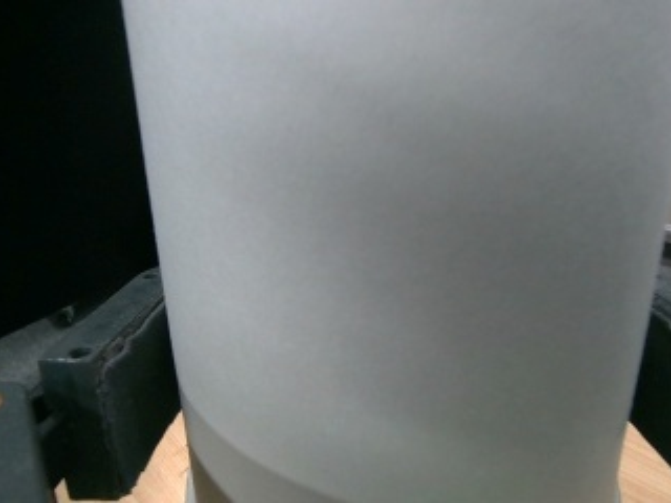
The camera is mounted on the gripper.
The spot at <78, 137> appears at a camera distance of 1.011 meters.
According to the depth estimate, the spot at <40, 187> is 0.978 meters from the camera.
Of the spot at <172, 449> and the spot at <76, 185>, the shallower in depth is the spot at <172, 449>.
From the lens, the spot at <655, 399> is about 0.074 meters away.
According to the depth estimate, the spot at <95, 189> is 1.074 meters from the camera.
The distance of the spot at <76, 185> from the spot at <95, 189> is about 0.044 meters.
